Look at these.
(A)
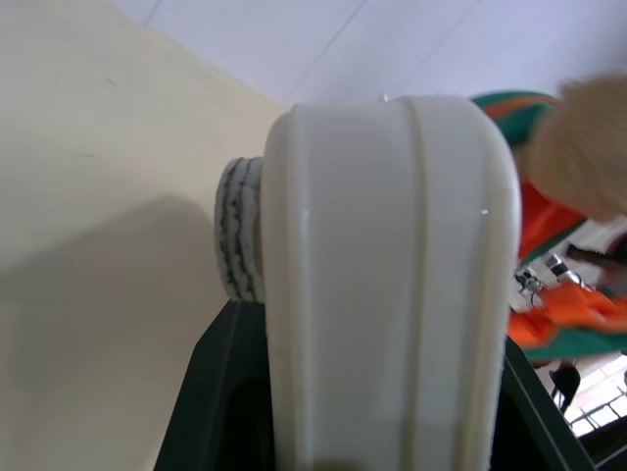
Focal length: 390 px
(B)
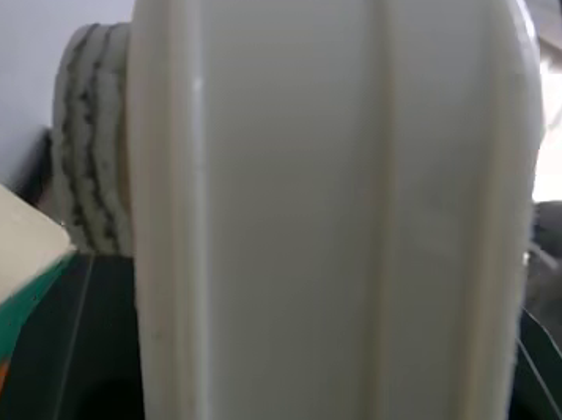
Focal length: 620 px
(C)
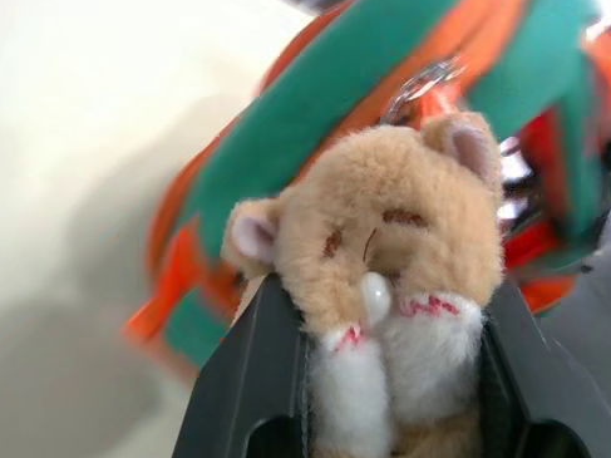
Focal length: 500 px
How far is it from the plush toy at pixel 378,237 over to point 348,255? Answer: About 0.5cm.
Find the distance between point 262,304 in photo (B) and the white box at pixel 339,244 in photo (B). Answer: About 0.9cm.
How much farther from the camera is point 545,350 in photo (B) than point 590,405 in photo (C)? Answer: 2.1cm.
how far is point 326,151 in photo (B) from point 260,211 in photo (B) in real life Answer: About 0.8cm.
